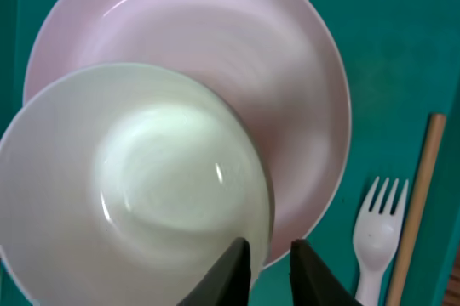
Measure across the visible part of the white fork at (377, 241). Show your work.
Actual size ≈ 2.4 cm
Endpoints: (353, 236), (397, 245)
Apparent size = √((397 − 353)² + (245 − 236)²) = 45 px
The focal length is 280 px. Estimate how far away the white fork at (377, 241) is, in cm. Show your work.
Distance from the camera = focal length × actual size / apparent size = 280 × 2.4 / 45 = 14.9 cm
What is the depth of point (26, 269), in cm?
11.9
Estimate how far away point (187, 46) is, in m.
0.161
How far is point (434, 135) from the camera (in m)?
0.148
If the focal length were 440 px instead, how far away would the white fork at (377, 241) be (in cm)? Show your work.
Distance from the camera = focal length × actual size / apparent size = 440 × 2.4 / 45 = 23.5 cm
